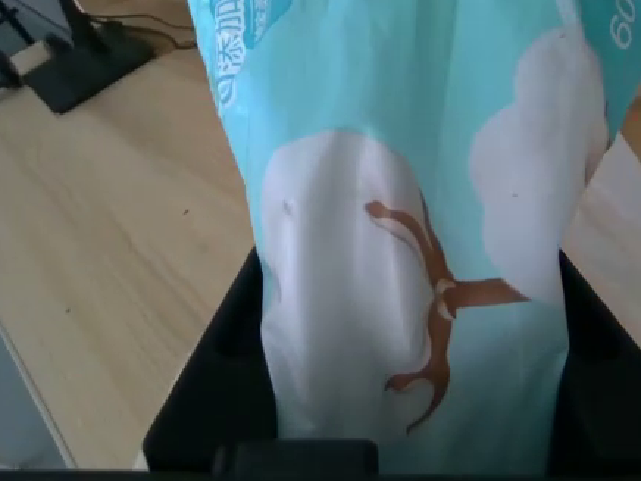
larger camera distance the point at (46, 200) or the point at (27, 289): point at (46, 200)
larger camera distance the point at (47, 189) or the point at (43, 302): point at (47, 189)
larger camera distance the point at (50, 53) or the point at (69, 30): point at (50, 53)
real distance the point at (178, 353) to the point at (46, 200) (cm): 31.0
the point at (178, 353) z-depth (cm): 36.3
